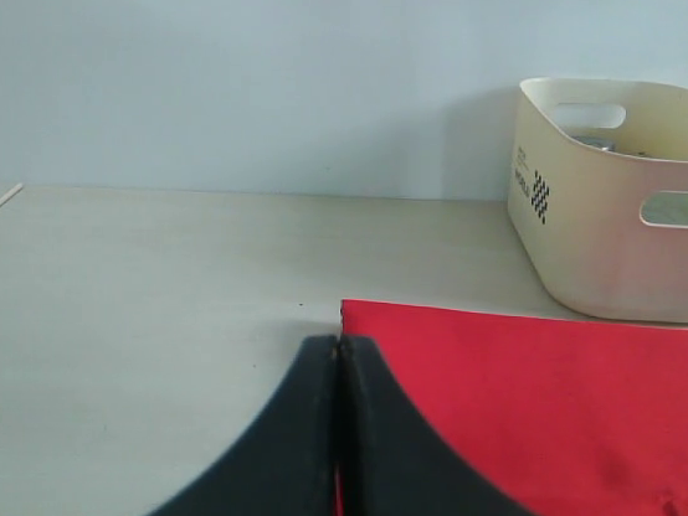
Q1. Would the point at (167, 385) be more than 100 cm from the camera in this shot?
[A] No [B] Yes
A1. [A] No

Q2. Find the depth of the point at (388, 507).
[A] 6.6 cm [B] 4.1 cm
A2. [A] 6.6 cm

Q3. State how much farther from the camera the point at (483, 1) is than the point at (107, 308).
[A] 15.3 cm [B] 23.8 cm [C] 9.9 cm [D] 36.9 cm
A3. [C] 9.9 cm

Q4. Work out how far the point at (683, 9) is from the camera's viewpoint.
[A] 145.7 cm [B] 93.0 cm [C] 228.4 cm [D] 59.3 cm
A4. [D] 59.3 cm

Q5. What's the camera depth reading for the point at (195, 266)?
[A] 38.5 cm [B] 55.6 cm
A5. [B] 55.6 cm

